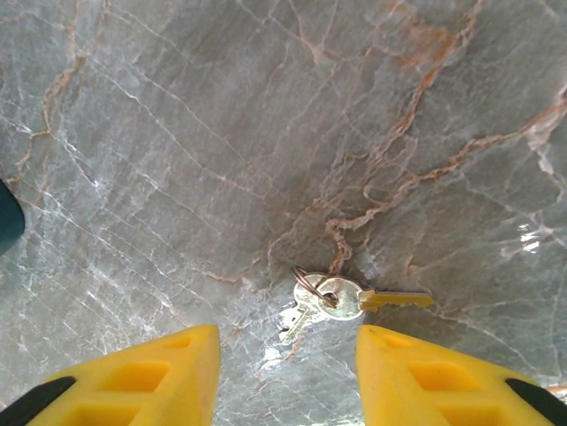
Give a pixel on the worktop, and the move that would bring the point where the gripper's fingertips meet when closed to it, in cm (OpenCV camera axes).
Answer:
[177, 133], offset (-3.1, -5.7, 0.4)

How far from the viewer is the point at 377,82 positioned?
0.076 metres

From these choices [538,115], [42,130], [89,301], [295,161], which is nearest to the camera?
[538,115]

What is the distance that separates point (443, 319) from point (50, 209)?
135mm

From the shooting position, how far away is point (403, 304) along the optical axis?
0.091 m

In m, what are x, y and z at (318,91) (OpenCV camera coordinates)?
(0.007, -0.027, 0.081)

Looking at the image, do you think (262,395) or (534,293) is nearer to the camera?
(534,293)

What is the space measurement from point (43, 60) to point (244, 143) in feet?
0.229

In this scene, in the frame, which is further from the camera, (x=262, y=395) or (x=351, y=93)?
(x=262, y=395)

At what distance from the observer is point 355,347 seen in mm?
100

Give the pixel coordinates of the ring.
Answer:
[306, 286]

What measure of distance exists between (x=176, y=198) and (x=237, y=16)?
5.3 centimetres

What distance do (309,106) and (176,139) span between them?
0.131 feet

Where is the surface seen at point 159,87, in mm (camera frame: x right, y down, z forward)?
(-35, -33, 94)

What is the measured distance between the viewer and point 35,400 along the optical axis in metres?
0.058

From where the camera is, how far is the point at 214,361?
89 millimetres

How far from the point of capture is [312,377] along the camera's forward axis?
110mm

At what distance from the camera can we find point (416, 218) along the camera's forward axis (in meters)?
0.083

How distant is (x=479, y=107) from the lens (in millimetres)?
71
